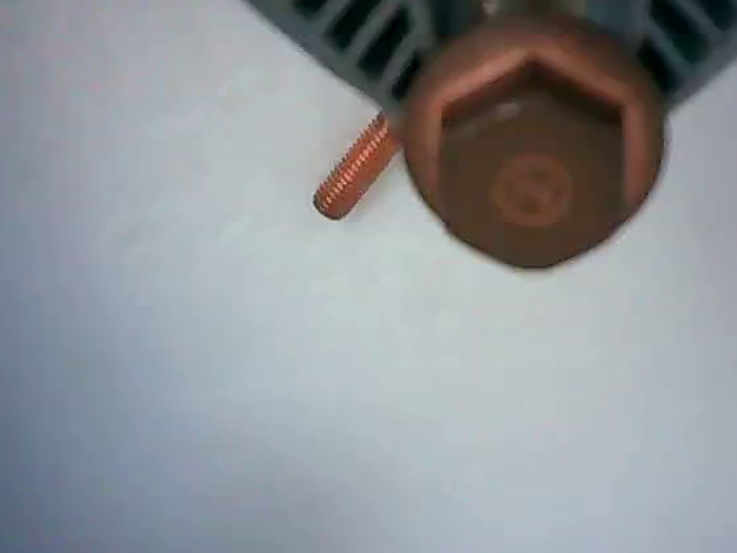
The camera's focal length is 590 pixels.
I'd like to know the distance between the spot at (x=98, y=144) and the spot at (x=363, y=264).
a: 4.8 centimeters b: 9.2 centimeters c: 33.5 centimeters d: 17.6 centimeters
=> d: 17.6 centimeters
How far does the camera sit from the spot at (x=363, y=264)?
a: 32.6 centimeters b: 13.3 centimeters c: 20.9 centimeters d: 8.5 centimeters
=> a: 32.6 centimeters
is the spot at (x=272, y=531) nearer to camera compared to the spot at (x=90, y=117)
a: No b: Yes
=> b: Yes
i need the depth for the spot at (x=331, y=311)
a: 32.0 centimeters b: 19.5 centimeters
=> a: 32.0 centimeters
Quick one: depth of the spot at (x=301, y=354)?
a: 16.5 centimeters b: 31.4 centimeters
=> b: 31.4 centimeters
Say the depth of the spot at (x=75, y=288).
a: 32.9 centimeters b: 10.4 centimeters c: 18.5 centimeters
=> a: 32.9 centimeters
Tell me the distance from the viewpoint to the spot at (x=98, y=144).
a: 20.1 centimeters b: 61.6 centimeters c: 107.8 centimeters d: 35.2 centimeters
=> d: 35.2 centimeters
